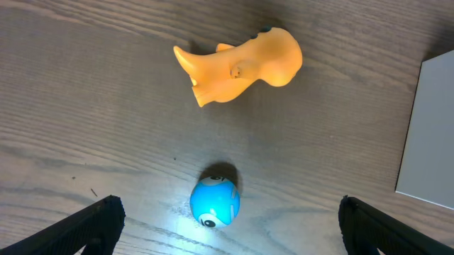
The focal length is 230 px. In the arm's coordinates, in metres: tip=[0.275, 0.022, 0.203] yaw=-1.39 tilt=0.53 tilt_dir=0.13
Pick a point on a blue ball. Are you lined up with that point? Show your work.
Blue ball: at (215, 195)
Spot straight below the gripper: (222, 165)
Error right in the picture: about -0.008 m
Error up in the picture: about -0.028 m
Picture right, in the arm's axes = (cos(yaw), sin(yaw)) = (cos(-1.39), sin(-1.39)) = (0.180, -0.984)
Picture up, in the arm's axes = (-sin(yaw), cos(yaw)) = (0.984, 0.180)
Move = error right * picture right + error up * picture up = -0.008 * (0.180, -0.984) + (-0.028) * (0.984, 0.180) = (-0.029, 0.003) m
Goal = tip + move = (0.275, 0.022) + (-0.029, 0.003) = (0.246, 0.025) m
Distance to move = sqrt((-0.029)^2 + 0.003^2) = 0.029 m
Lined up (within 0.02 m)? 0.029 >= 0.02, so no
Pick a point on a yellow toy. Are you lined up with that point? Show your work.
Yellow toy: at (223, 71)
Spot straight below the gripper: (222, 165)
Error right in the picture: about -0.001 m
Error up in the picture: about 0.108 m
Picture right, in the arm's axes = (cos(yaw), sin(yaw)) = (cos(-1.39), sin(-1.39)) = (0.180, -0.984)
Picture up, in the arm's axes = (-sin(yaw), cos(yaw)) = (0.984, 0.180)
Move = error right * picture right + error up * picture up = -0.001 * (0.180, -0.984) + 0.108 * (0.984, 0.180) = (0.106, 0.020) m
Goal = tip + move = (0.275, 0.022) + (0.106, 0.020) = (0.381, 0.042) m
Distance to move = sqrt(0.106^2 + 0.020^2) = 0.108 m
Lined up (within 0.02 m)? 0.108 >= 0.02, so no
